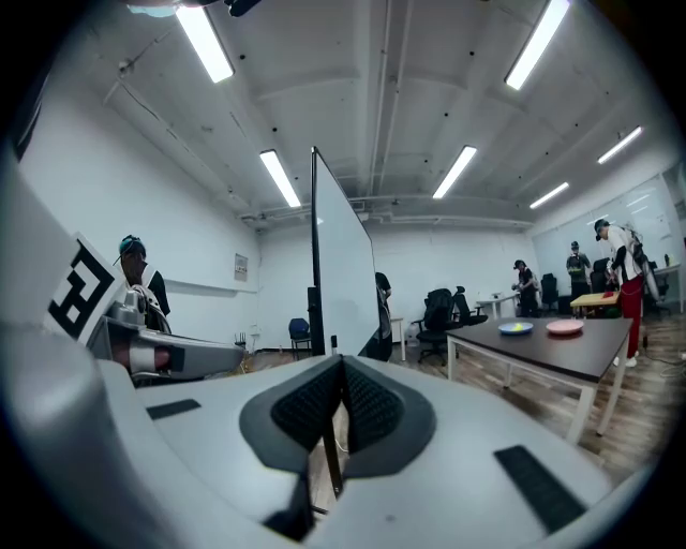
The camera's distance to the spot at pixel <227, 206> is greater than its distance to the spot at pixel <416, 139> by 1.7 ft.
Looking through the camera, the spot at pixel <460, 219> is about 11.0 ft away.
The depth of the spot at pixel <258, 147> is 6.0 ft.
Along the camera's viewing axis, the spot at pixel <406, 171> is 9.3 ft out.
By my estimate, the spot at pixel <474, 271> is 11.2 ft from the camera.
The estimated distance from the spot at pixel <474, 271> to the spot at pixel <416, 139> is 10.7 ft.
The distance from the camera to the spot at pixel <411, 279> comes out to 11.4 ft.
